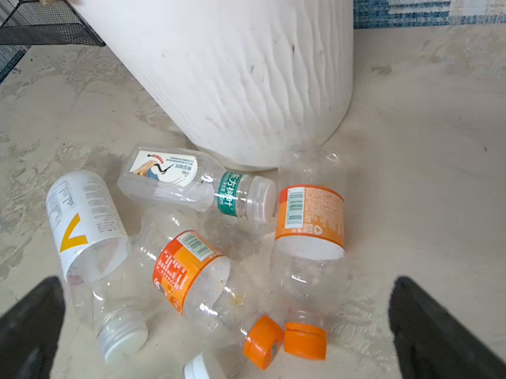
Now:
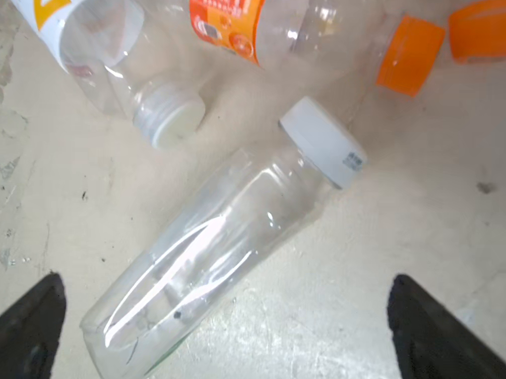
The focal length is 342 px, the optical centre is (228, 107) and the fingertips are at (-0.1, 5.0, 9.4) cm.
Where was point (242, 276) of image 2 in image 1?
out of view
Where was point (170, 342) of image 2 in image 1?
out of view
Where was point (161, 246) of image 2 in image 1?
out of view
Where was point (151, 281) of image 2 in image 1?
out of view
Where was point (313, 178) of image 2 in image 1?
out of view
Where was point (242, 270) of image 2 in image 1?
out of view
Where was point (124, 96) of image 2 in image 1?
[97, 313]
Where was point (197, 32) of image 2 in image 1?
[154, 285]
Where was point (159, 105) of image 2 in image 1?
[118, 328]
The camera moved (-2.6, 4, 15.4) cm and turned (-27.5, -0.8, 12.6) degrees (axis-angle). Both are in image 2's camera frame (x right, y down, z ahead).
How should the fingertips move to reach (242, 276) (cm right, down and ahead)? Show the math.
Match in image 1: out of view, so can't triangulate
Depth ≈ 14.4 cm
Right of the camera ≈ 0.6 cm
Down from the camera ≈ 6.7 cm
From the fingertips = (right, down, depth) - fingertips = (0.6, 6.7, 14.4) - (-0.1, 5.0, 9.4) = (0.7, 1.7, 5.0) cm
Between the fingers? no
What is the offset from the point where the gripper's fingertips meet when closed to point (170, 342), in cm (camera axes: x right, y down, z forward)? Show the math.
Match in image 1: out of view, so can't triangulate
Depth ≈ 14.8 cm
Right of the camera ≈ -2.5 cm
Down from the camera ≈ 9.5 cm
From the fingertips = (right, down, depth) - fingertips = (-2.5, 9.5, 14.8) - (-0.1, 5.0, 9.4) = (-2.4, 4.5, 5.4) cm
Between the fingers? no
